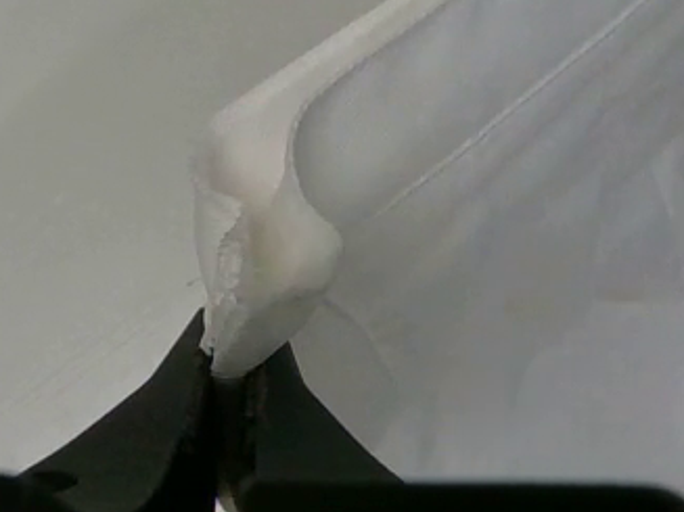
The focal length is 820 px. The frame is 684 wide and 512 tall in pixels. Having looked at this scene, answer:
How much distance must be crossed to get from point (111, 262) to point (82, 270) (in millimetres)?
18

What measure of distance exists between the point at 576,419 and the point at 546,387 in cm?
2.2

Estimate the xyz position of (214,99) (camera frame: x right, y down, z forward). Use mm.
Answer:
(-77, -94, 488)

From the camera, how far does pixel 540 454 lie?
1.498 ft

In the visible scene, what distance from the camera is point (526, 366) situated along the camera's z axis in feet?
1.52

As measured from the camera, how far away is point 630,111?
0.48 metres

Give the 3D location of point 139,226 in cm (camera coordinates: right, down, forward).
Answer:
(-12.0, -1.7, 47.5)

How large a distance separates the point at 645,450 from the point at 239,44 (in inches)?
12.80

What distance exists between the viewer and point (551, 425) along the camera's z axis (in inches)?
18.06

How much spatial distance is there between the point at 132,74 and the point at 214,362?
41.0 cm

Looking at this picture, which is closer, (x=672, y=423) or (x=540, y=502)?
(x=540, y=502)

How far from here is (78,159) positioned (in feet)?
1.58

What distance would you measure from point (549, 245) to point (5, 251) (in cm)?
31.5

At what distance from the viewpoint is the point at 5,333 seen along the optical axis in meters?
0.47

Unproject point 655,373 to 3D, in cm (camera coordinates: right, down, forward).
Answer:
(17.0, 6.3, 46.5)

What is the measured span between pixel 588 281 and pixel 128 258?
0.26 m

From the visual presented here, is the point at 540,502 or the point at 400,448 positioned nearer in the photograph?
the point at 540,502

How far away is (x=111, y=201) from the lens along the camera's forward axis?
477 millimetres

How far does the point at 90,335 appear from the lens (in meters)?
0.47

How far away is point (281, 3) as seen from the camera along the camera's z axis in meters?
0.50
